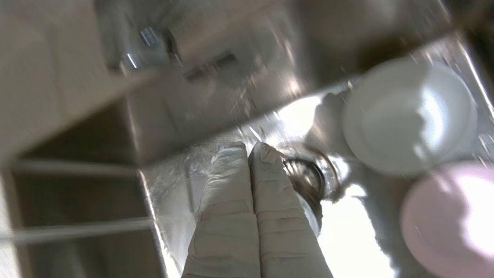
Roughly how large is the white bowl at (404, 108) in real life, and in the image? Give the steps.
Actual size ≈ 13.4 cm
Edge pixels: (383, 63), (432, 166)
Apparent size = √((432 - 383)² + (166 - 63)²) = 114 px
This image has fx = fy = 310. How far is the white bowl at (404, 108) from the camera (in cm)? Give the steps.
Depth = focal length × actual size / apparent size = 310 × 13.4 / 114 = 36.4 cm
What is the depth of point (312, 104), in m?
0.412
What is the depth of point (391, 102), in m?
0.368
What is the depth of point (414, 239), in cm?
35.5
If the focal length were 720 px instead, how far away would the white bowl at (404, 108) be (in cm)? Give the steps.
Depth = focal length × actual size / apparent size = 720 × 13.4 / 114 = 84.6 cm
